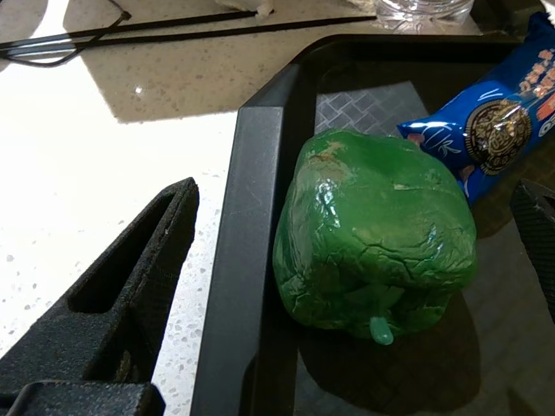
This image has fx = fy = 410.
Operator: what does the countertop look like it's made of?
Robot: Speckled stone or terrazzo
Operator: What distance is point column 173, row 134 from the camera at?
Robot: It's roughly 26.5 centimetres from the lens.
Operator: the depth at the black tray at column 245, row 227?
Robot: Around 20.0 centimetres.
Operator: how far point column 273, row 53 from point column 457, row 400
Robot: They're about 23.5 centimetres apart.
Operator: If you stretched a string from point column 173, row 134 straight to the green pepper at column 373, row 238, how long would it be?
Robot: ~16.8 centimetres
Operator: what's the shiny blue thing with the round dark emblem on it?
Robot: A snack packet
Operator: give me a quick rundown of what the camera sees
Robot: A fake-looking green bell pepper with a wrinkled, cracked surface sits in a black tray, next to a blue snack packet. The tray is on a pale speckled countertop with strong light on the left side. Black gripper fingers show at the left and right edges, and there's a clear container partly visible at the top.
